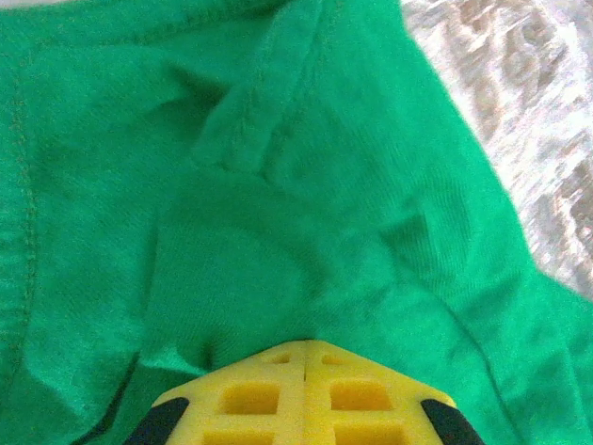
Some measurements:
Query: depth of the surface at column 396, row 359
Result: 10.4 cm.
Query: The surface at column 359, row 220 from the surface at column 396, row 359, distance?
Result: 4.2 cm.
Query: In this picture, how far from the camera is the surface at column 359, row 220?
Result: 9.6 cm.
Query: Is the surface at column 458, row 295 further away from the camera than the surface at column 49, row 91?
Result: Yes.
